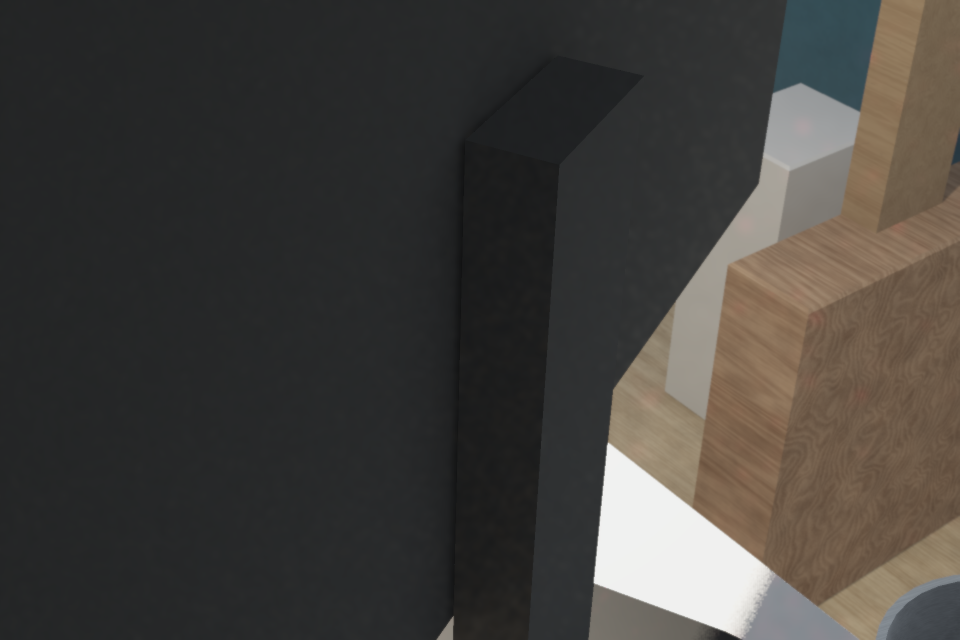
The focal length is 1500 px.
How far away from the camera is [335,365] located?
335 mm

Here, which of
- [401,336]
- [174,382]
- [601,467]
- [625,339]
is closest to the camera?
[174,382]

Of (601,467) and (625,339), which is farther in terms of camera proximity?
(625,339)

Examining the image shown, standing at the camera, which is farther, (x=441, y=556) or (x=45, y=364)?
(x=441, y=556)

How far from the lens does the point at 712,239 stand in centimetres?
63.3

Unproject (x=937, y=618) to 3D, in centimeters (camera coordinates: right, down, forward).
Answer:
(15.2, 9.9, 49.6)

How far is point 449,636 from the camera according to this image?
23.29 inches

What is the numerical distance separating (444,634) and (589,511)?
14.8cm

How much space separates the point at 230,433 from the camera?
30.0cm

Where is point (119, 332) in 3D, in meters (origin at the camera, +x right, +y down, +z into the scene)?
(-0.061, 0.002, 0.255)

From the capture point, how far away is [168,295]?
0.871 feet

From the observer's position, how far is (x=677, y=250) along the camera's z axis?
585mm

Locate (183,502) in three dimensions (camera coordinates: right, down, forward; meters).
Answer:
(-0.058, 0.035, 0.291)

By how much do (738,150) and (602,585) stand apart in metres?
0.193

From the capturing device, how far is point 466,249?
1.244ft

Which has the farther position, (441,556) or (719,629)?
(719,629)

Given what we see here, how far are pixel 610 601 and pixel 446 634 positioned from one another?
0.228ft

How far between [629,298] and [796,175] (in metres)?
1.454

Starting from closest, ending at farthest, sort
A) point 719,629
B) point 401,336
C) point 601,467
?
point 401,336, point 601,467, point 719,629

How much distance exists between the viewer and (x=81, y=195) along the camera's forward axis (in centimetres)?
23.5

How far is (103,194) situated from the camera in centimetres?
24.0

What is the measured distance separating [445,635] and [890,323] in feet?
3.955

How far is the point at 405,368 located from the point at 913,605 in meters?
0.210
